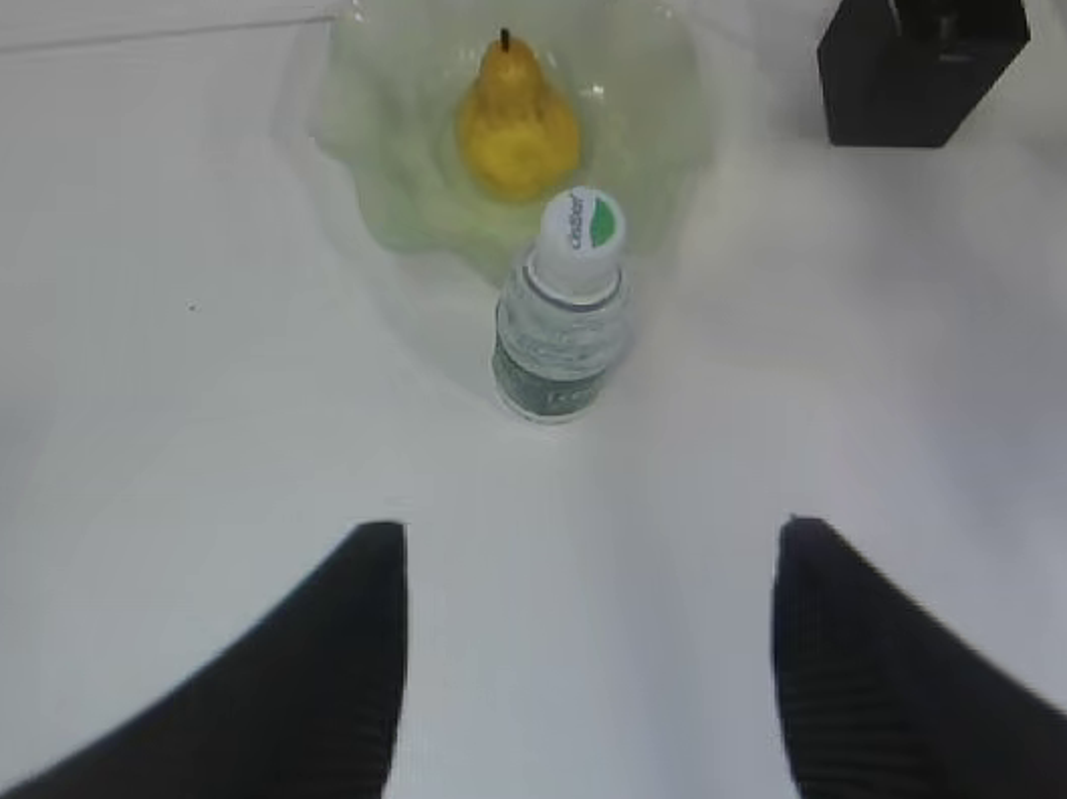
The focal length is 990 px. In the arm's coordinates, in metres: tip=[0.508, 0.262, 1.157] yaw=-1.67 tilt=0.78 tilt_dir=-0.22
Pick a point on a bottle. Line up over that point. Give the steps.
Bottle: pixel (561, 307)
Spot straight below the gripper: (484, 719)
Error right in the image: about 0.020 m
Error up in the image: about 0.155 m
Image right, in the arm's axes = (cos(yaw), sin(yaw)) = (cos(-1.67), sin(-1.67)) = (-0.099, -0.995)
Image up, in the arm's axes = (-sin(yaw), cos(yaw)) = (0.995, -0.099)
Move = error right * image right + error up * image up = 0.020 * (-0.099, -0.995) + 0.155 * (0.995, -0.099) = (0.152, -0.035) m
Goal = tip + move = (0.508, 0.262) + (0.152, -0.035) = (0.660, 0.227) m
Length of the move = sqrt(0.152^2 + (-0.035)^2) = 0.156 m
Lined up already (within 0.02 m)? 0.156 >= 0.02, so no
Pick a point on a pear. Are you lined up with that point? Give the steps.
Pear: pixel (517, 126)
Spot straight below the gripper: (484, 719)
Error right in the image: about 0.002 m
Error up in the image: about 0.292 m
Image right, in the arm's axes = (cos(yaw), sin(yaw)) = (cos(-1.67), sin(-1.67)) = (-0.099, -0.995)
Image up, in the arm's axes = (-sin(yaw), cos(yaw)) = (0.995, -0.099)
Move = error right * image right + error up * image up = 0.002 * (-0.099, -0.995) + 0.292 * (0.995, -0.099) = (0.290, -0.031) m
Goal = tip + move = (0.508, 0.262) + (0.290, -0.031) = (0.798, 0.231) m
Length of the move = sqrt(0.290^2 + (-0.031)^2) = 0.292 m
Lined up (within 0.02 m)? 0.292 >= 0.02, so no
